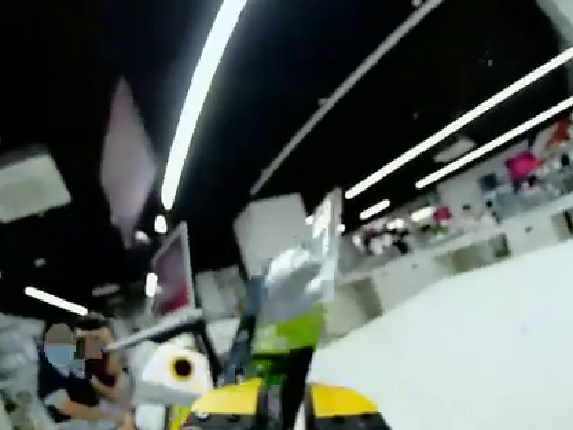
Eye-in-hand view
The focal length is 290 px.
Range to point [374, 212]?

5327 mm.

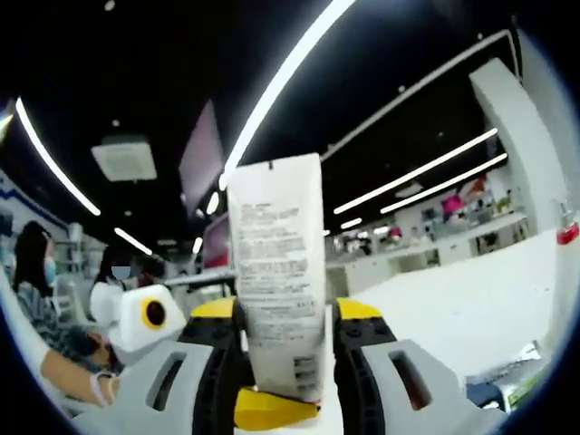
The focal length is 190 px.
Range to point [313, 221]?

98 mm.

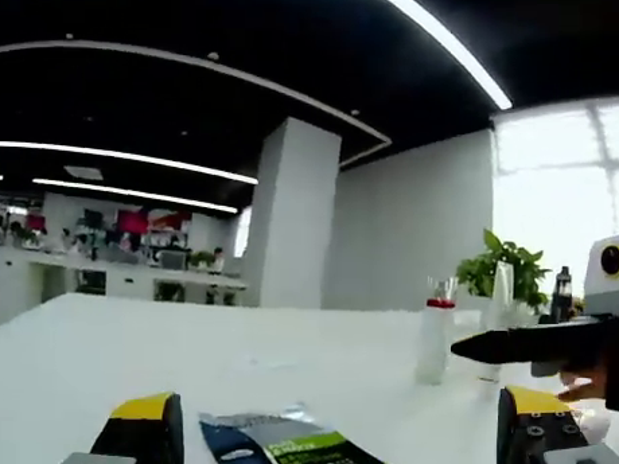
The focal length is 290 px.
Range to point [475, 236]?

2286 mm.

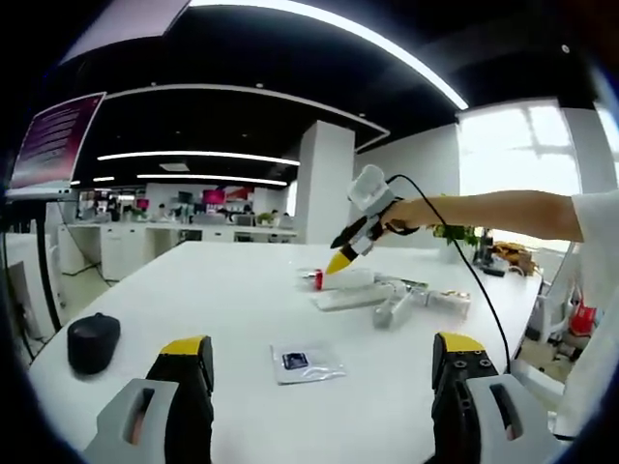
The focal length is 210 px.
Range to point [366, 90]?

2107 mm.

